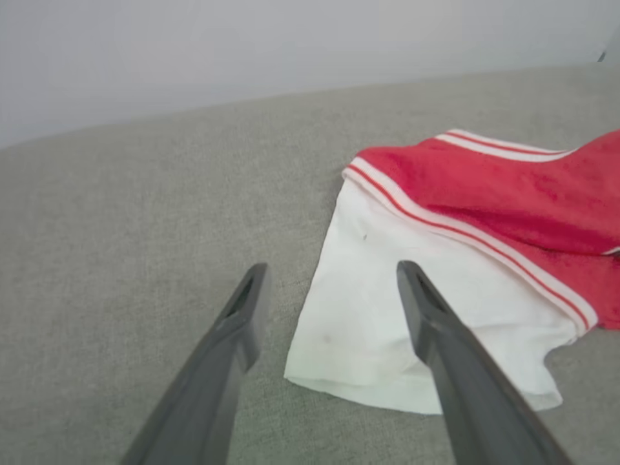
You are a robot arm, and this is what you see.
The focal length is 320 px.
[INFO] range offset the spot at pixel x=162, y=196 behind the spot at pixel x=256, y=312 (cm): 17.6
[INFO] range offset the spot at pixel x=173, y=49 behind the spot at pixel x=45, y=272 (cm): 17.4
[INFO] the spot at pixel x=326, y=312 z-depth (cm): 18.4
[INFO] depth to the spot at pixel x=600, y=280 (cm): 18.4
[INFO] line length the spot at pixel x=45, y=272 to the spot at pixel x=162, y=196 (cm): 9.1
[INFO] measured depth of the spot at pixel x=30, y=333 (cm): 20.0
